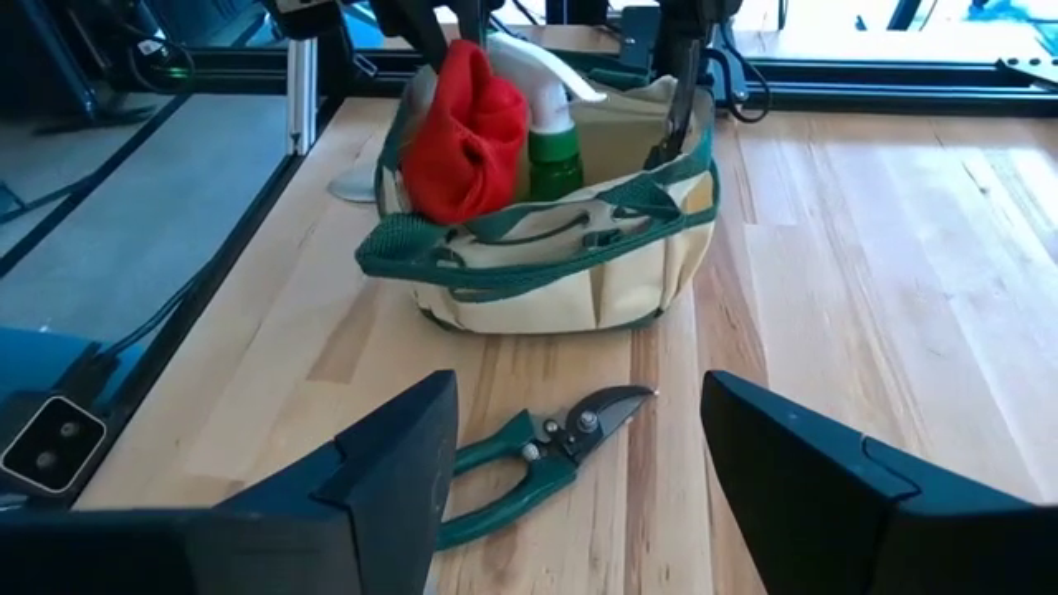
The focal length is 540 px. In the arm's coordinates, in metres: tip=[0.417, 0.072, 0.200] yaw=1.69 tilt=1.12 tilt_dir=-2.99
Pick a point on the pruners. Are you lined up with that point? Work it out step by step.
Pruners: at (538, 447)
Spot straight below the gripper: below the image
Gap right in the image: about -0.026 m
Gap up in the image: about 0.089 m
Image right, in the arm's axes = (cos(yaw), sin(yaw)) = (cos(1.69), sin(1.69)) = (-0.119, 0.993)
Image up, in the arm's axes = (-sin(yaw), cos(yaw)) = (-0.993, -0.119)
Move = gap right * image right + gap up * image up = -0.026 * (-0.119, 0.993) + 0.089 * (-0.993, -0.119) = (-0.085, -0.036) m
Goal = tip + move = (0.417, 0.072) + (-0.085, -0.036) = (0.332, 0.036) m
Distance to move = sqrt((-0.085)^2 + (-0.036)^2) = 0.092 m
Lined up (within 0.02 m)? 0.092 >= 0.02, so no
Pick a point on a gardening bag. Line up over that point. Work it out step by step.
Gardening bag: at (546, 248)
Spot straight below the gripper: below the image
Gap right in the image: about -0.014 m
Gap up in the image: about 0.153 m
Image right, in the arm's axes = (cos(yaw), sin(yaw)) = (cos(1.69), sin(1.69)) = (-0.119, 0.993)
Image up, in the arm's axes = (-sin(yaw), cos(yaw)) = (-0.993, -0.119)
Move = gap right * image right + gap up * image up = -0.014 * (-0.119, 0.993) + 0.153 * (-0.993, -0.119) = (-0.150, -0.032) m
Goal = tip + move = (0.417, 0.072) + (-0.150, -0.032) = (0.267, 0.040) m
Distance to move = sqrt((-0.150)^2 + (-0.032)^2) = 0.153 m
Lined up before moving (within 0.02 m)? 0.153 >= 0.02, so no
